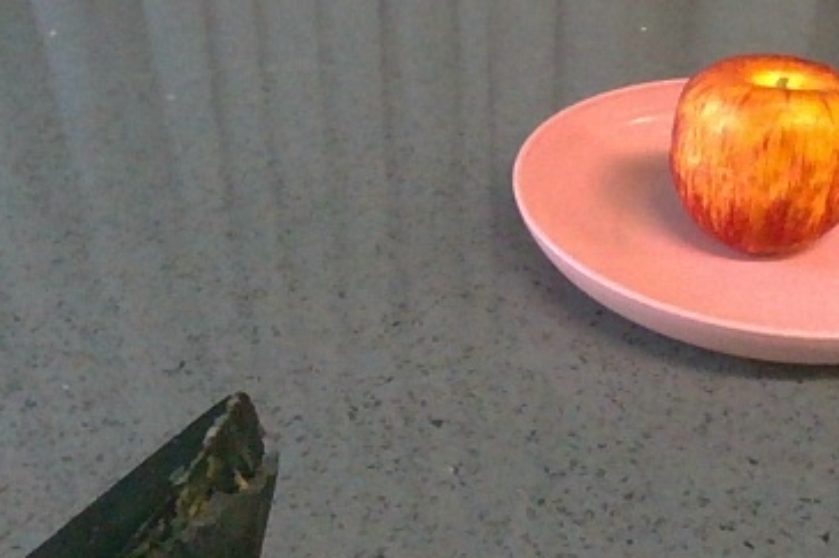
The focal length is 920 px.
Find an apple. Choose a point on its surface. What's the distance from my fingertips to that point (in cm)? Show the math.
Where the fingertips would meet: pixel (629, 406), depth ≈ 10.2 cm
Apple: pixel (771, 129), depth ≈ 30.2 cm
Ahead = object depth - fingertip depth = 30.2 - 10.2 = 20.0 cm
Right of the fingertips ≈ 6.4 cm
Down from the fingertips ≈ -4.9 cm
Distance = √(ahead² + right² + down²) = √(20.0² + 6.4² + (-4.9)²) = 21.6 cm
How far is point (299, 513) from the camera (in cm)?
24.0
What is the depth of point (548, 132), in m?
0.380
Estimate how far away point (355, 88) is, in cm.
49.5
